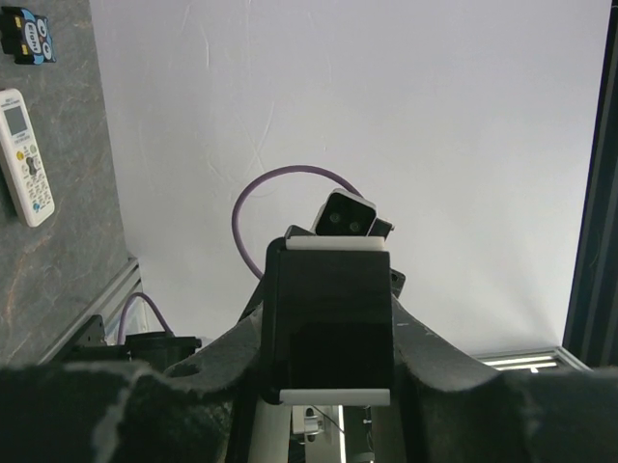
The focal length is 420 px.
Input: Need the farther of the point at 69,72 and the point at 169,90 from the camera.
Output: the point at 169,90
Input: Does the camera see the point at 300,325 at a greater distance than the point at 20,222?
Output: no
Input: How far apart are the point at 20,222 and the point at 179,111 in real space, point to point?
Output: 37.0 centimeters
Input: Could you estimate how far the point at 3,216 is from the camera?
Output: 42.5 centimeters
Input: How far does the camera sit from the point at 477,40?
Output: 74.5 centimeters
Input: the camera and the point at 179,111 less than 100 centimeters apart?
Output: yes
